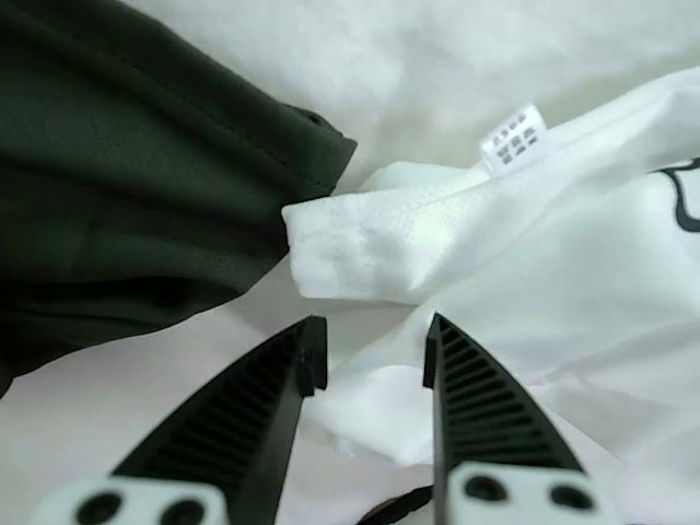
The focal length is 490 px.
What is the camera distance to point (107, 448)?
20.1 centimetres

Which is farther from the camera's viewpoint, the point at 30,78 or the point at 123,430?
the point at 123,430

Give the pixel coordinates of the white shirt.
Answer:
(525,252)

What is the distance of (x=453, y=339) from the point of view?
0.387ft

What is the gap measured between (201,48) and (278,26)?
0.060 ft

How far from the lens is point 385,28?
11.5 centimetres

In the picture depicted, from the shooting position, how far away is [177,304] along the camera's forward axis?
0.141 m

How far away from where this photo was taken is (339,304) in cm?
16.6

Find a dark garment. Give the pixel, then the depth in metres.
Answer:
(121,186), 0.118 metres

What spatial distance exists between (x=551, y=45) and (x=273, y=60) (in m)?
0.068

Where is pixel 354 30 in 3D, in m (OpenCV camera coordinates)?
(0.001, -0.054, 0.115)

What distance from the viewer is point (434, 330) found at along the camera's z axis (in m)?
0.121

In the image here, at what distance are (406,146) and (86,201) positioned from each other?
82mm

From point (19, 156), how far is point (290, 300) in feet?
0.274

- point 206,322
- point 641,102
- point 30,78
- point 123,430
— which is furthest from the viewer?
point 123,430

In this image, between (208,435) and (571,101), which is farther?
(571,101)

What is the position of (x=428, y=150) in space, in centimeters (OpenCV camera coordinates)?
(2.1, -3.1, 13.5)

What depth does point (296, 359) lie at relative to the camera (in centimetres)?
11.3

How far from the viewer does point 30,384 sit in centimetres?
17.4
